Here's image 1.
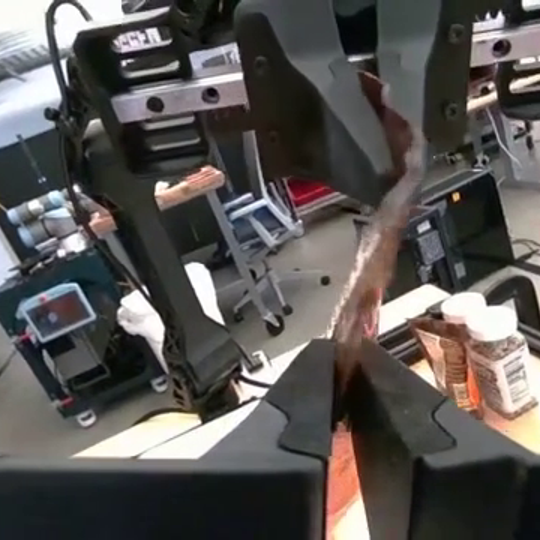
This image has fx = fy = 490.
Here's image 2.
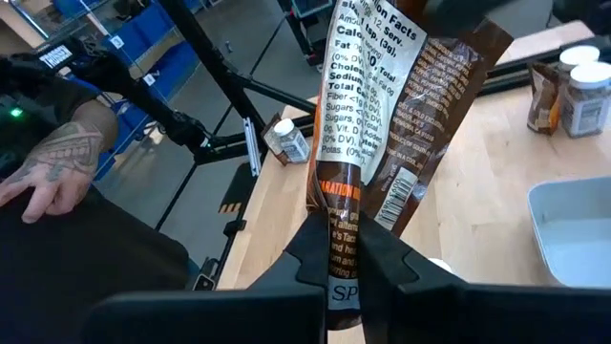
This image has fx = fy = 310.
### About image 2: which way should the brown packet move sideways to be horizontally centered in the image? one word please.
left

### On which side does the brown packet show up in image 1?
right

